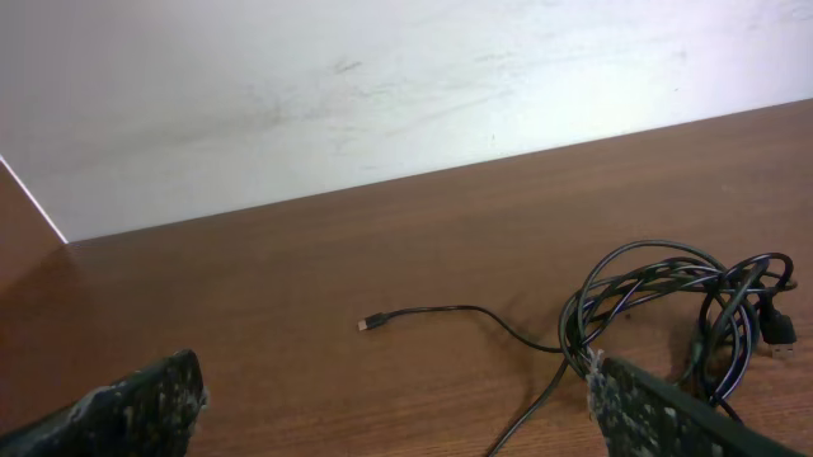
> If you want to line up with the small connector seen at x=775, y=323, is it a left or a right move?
right
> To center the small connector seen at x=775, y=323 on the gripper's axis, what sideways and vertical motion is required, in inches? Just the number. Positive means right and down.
[9.2, 3.7]
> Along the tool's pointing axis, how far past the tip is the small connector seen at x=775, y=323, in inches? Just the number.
5.4
